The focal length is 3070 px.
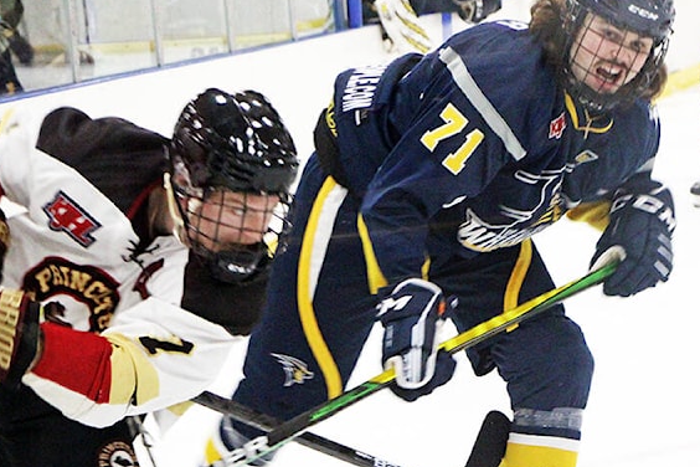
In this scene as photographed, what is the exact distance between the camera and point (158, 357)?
10.6ft

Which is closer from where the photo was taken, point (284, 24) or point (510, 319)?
point (510, 319)

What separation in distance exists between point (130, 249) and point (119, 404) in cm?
31

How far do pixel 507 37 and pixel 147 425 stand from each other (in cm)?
70

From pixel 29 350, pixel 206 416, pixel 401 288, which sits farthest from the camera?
pixel 206 416

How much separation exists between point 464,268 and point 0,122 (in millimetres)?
946

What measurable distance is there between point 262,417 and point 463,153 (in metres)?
0.55

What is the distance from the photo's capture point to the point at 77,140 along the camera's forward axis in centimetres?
346

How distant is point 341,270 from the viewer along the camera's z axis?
4.13 m

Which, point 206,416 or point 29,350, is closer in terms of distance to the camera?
point 29,350

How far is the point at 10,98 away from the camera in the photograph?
21.5 ft

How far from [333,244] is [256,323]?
644 mm

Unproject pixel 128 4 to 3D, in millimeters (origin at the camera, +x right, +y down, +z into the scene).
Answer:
(-566, -585, 7858)

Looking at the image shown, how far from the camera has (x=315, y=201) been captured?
13.8 feet

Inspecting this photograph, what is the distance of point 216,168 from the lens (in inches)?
127

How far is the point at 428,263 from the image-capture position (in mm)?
4234

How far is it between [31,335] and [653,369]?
11.2 feet

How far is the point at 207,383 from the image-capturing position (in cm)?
339

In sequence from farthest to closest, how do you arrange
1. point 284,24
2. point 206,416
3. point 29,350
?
point 284,24, point 206,416, point 29,350

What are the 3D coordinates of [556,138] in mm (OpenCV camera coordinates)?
(262, -120, 3886)

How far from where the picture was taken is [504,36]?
12.7ft

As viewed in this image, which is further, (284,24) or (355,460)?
(284,24)

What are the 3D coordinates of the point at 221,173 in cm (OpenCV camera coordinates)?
(-13, -6, 323)
